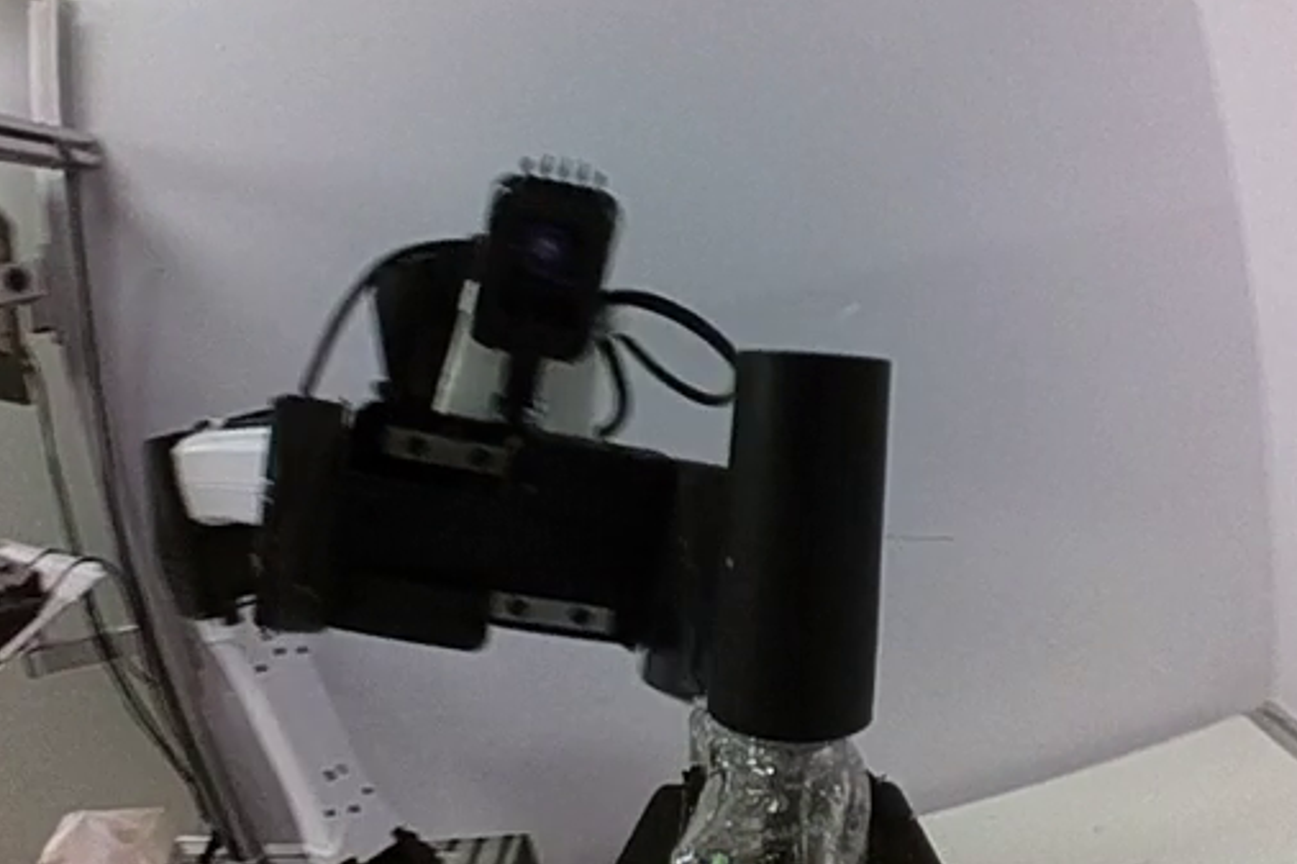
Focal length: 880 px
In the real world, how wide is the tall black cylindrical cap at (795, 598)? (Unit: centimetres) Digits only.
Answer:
1.4
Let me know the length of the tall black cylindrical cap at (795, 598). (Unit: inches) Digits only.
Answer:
1.4
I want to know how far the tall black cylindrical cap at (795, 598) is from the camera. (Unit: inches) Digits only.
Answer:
3.0
